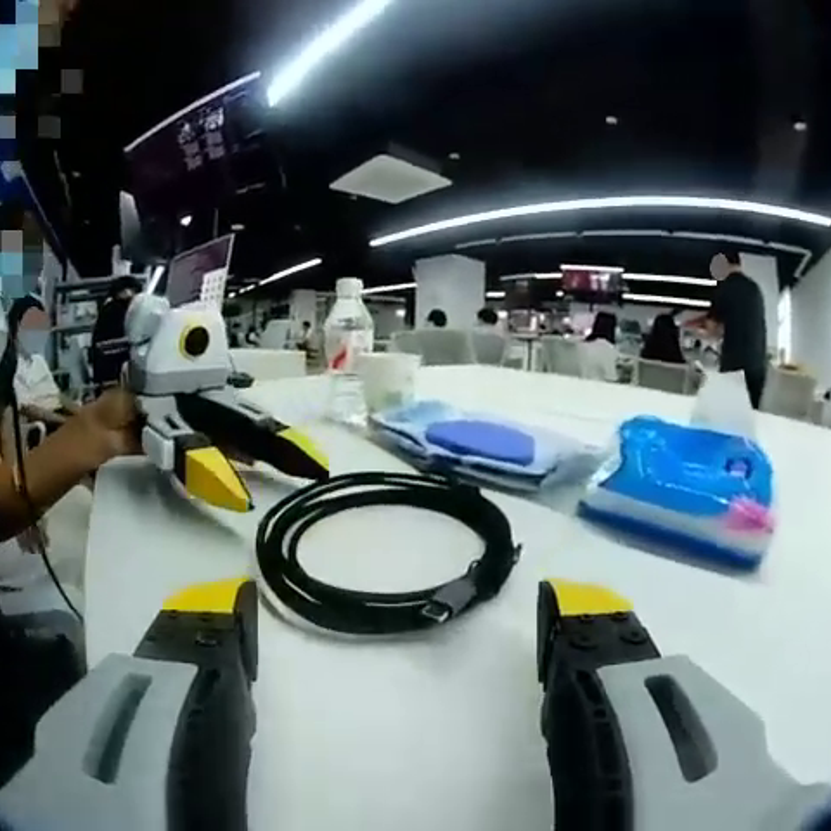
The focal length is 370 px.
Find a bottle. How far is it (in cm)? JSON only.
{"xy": [347, 333], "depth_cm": 44.4}
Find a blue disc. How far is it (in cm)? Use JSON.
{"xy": [482, 440], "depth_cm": 32.6}
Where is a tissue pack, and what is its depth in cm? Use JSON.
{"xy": [689, 489], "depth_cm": 15.7}
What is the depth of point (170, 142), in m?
0.691
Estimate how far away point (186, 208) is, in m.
0.848
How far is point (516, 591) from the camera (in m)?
0.147
